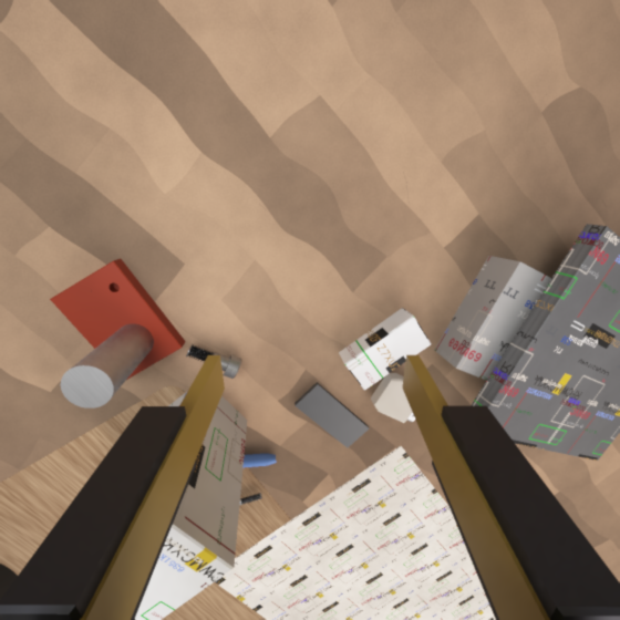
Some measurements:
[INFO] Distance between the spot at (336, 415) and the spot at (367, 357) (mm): 61
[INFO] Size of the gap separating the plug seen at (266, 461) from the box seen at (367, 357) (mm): 90
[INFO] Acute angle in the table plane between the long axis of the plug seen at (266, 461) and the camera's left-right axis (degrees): 1
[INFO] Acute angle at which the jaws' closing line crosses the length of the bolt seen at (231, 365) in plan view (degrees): 28
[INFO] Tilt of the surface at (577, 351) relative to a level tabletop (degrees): 11
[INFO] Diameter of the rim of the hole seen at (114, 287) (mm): 6
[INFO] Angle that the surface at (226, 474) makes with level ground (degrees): 90
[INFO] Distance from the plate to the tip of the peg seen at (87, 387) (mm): 57
